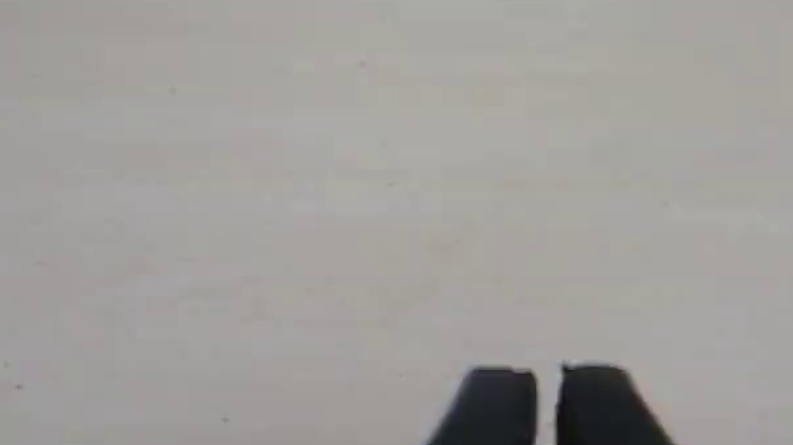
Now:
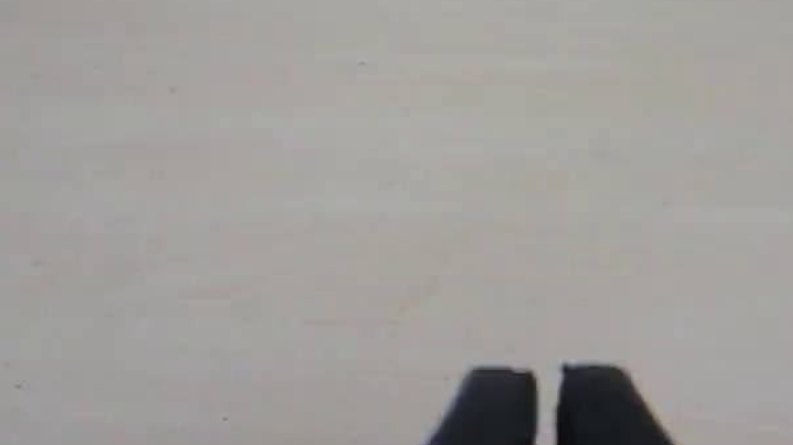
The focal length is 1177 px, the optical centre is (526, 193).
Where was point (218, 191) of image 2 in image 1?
[215, 191]
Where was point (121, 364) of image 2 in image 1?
[118, 364]
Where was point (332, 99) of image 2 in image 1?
[330, 99]
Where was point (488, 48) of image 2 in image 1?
[486, 48]
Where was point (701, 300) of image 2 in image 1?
[699, 301]
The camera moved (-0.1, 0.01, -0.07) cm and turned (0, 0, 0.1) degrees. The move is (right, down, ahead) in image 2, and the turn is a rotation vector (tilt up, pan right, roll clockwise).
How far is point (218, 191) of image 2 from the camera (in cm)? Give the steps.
Match in image 1: (215, 191)
Lens distortion: small
With the camera's turn undone = (215, 191) rotated by (0, 0, -0.1) degrees = (215, 192)
Shift in x = 215 - 218 = -3 px, too small to triangulate
Depth by eye ≈ 44.6 cm
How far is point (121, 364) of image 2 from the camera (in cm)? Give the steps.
Match in image 1: (118, 364)
Lens distortion: small
With the camera's turn undone = (118, 364) rotated by (0, 0, -0.1) degrees = (118, 365)
Shift in x = 118 - 121 = -3 px, too small to triangulate
Depth by eye ≈ 36.6 cm
